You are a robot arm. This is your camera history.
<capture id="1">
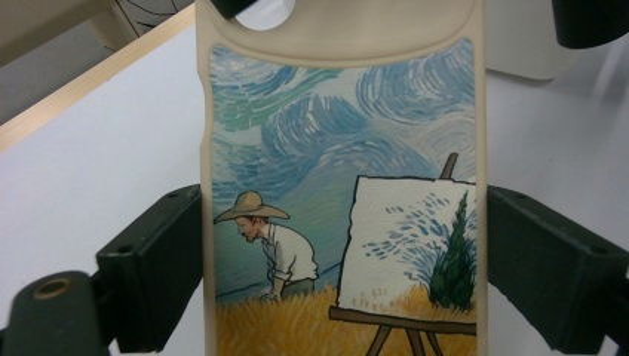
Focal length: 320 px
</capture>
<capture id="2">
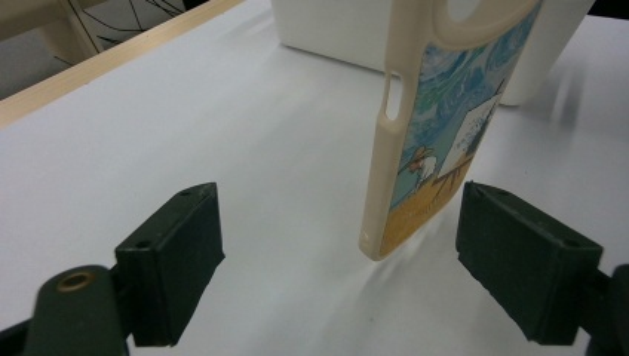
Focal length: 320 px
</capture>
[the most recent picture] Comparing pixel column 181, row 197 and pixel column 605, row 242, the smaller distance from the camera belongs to pixel column 181, row 197.
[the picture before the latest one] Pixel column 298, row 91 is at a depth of 9.0 centimetres.
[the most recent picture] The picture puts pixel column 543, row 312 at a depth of 7.1 centimetres.
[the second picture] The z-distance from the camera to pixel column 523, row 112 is 28.3 centimetres.
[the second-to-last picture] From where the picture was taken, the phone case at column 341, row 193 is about 8.8 centimetres away.
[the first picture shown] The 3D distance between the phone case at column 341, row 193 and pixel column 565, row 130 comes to 21.4 centimetres.
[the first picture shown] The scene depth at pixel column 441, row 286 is 8.6 centimetres.
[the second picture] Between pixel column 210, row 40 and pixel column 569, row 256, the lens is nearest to pixel column 569, row 256.
